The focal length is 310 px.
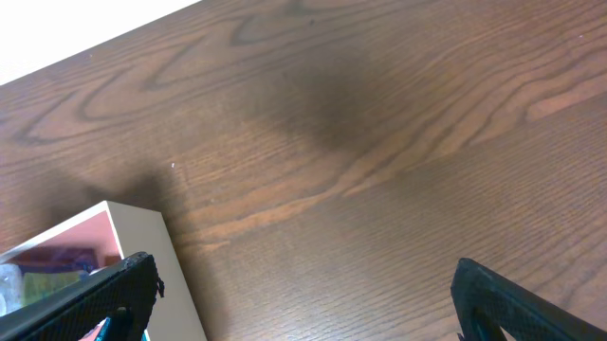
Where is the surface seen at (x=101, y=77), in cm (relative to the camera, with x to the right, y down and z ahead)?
(-28.8, -13.3, 44.0)

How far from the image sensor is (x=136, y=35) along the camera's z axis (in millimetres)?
452

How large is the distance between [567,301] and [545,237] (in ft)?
0.200

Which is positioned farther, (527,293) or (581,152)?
(581,152)

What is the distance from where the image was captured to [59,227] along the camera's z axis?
28.8cm

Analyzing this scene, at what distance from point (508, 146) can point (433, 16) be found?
190 millimetres

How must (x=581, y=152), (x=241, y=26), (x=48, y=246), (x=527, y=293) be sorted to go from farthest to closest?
(x=241, y=26)
(x=581, y=152)
(x=48, y=246)
(x=527, y=293)

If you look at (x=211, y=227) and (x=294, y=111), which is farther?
(x=294, y=111)

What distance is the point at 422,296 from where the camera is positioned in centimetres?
31.1

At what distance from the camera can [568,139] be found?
0.333 metres

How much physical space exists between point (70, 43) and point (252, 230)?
0.385 metres

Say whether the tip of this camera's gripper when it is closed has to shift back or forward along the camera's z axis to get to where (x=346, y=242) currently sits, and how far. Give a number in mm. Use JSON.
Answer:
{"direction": "forward", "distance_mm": 240}

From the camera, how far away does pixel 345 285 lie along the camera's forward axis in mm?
324

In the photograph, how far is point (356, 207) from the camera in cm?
34.3

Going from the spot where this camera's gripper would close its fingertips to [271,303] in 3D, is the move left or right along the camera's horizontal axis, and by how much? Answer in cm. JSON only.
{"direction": "left", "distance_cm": 3.1}

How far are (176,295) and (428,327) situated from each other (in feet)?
0.839

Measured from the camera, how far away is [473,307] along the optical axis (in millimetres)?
83

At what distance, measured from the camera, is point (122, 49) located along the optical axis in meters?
0.448

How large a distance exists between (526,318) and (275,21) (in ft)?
1.443

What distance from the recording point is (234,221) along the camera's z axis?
0.358 m

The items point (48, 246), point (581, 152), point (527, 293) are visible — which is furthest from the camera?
point (581, 152)

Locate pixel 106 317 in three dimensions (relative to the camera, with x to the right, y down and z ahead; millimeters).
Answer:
(-48, 37, 75)

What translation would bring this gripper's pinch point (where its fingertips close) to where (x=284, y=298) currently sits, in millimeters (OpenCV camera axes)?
(-18, 104, 234)

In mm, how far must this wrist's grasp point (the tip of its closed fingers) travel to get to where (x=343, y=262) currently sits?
249

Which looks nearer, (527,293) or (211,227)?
(527,293)

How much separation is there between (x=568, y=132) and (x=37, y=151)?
66.3 centimetres

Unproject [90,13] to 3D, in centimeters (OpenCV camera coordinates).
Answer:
(-28.4, -21.0, 41.1)
